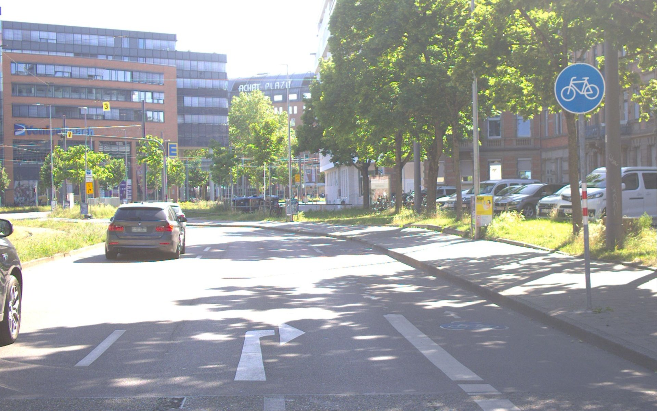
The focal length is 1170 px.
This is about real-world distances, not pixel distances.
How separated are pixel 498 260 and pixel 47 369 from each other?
609 inches

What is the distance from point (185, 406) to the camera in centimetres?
864

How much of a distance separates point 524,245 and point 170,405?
21728 millimetres

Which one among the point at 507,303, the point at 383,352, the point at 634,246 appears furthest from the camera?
the point at 634,246

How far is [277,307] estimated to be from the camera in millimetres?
16699

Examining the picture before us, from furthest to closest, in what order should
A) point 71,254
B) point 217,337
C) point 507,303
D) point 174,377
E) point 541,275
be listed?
point 71,254 > point 541,275 > point 507,303 > point 217,337 > point 174,377

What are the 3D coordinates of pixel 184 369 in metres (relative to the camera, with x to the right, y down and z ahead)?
(-1.28, 1.50, 10.56)

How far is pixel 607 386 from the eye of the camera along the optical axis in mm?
9582

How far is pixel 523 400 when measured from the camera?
8844mm

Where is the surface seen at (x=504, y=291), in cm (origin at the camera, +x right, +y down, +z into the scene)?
(271, 136, 1777)

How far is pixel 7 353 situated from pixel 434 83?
97.4 ft

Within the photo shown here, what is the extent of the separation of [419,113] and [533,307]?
85.3ft

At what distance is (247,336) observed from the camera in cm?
1314

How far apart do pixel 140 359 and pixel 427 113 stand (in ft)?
99.2

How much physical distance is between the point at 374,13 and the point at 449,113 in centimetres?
487

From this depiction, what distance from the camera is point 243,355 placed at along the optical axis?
1165 cm

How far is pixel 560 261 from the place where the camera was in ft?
76.6

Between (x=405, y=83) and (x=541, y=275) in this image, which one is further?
(x=405, y=83)

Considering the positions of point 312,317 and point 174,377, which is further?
point 312,317

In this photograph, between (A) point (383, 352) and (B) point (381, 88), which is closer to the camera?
(A) point (383, 352)

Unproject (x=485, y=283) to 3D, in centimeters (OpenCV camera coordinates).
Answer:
(262, 134, 1927)

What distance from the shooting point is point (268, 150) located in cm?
7250

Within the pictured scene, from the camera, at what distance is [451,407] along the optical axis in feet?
28.0
